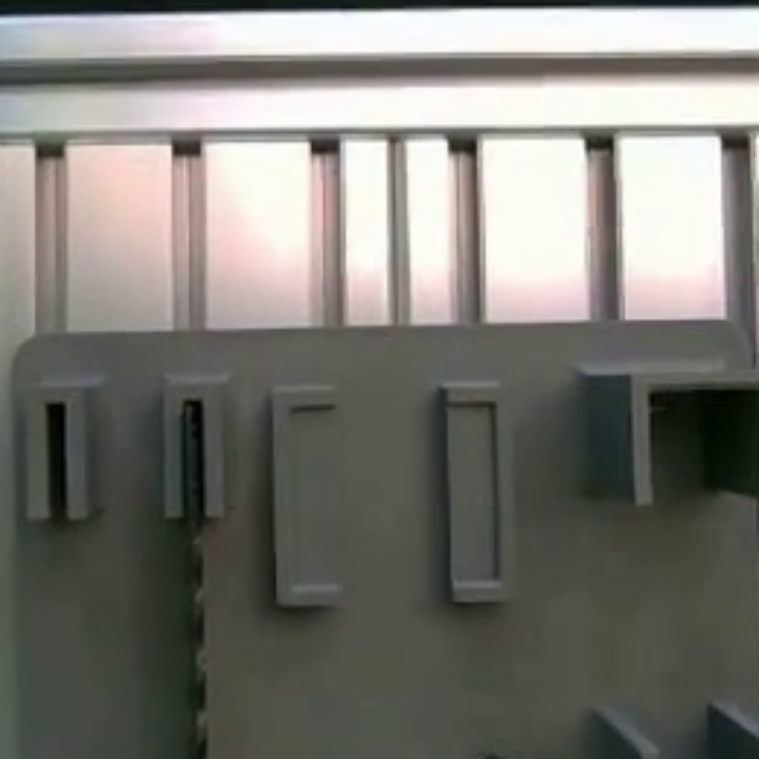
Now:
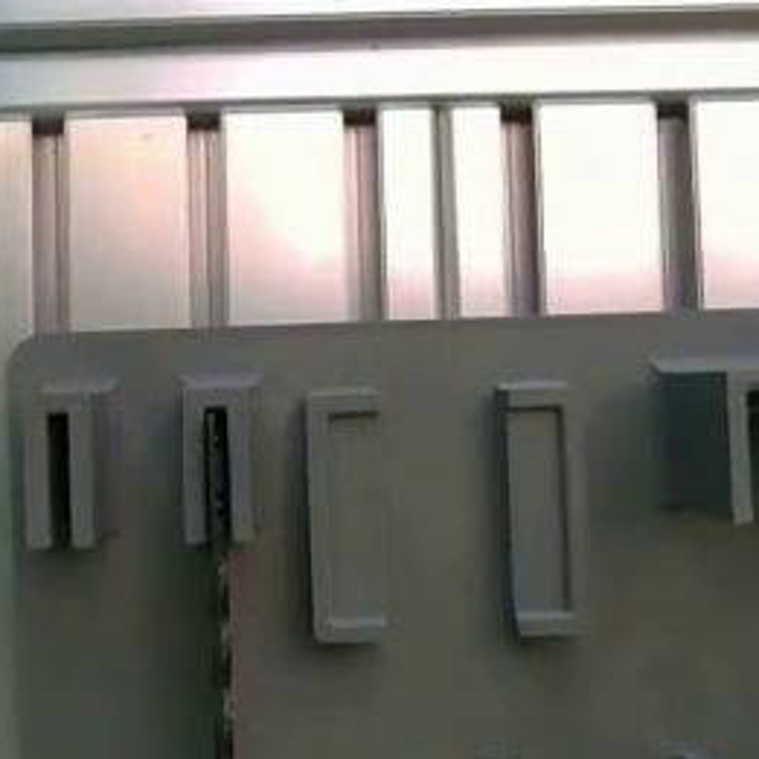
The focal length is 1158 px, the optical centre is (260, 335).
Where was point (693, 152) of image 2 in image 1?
[617, 180]
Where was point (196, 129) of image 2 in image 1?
[180, 154]
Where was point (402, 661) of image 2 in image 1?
[354, 624]
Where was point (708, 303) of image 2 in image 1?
[627, 314]
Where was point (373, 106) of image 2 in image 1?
[336, 136]
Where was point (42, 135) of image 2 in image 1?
[44, 157]
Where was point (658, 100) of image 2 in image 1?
[587, 135]
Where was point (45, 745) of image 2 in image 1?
[41, 694]
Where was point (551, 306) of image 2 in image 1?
[490, 315]
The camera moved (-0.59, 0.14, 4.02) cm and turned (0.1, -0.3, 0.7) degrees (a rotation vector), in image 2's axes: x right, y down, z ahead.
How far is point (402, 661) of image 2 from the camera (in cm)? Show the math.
In image 1: (354, 624)
Lens distortion: small
Corrected for the turn = (354, 624) rotated by (-0.1, 0.3, -0.7) degrees = (364, 625)
Disparity in x = 364 - 402 = -38 px
Pixels from centre = 364 - 260 = 104 px
Depth = (focal length × move right - pixels from centre × move ahead) / disparity = (1158 × (-0.59) - 104 × 4.02) / (-38) = (-683.22 - 418.08) / (-38) = -1101.3 / (-38) = 29.0 cm
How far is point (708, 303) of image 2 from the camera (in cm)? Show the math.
In image 1: (627, 314)
Lens distortion: small
Corrected for the turn = (627, 314) rotated by (-0.1, 0.3, -0.7) degrees = (633, 311)
Disparity in x = 633 - 708 = -75 px
Pixels from centre = 633 - 260 = 373 px
Depth = (focal length × move right - pixels from centre × move ahead) / disparity = (1158 × (-0.59) - 373 × 4.02) / (-75) = (-683.22 - 1499.46) / (-75) = -2182.68 / (-75) = 29.1 cm
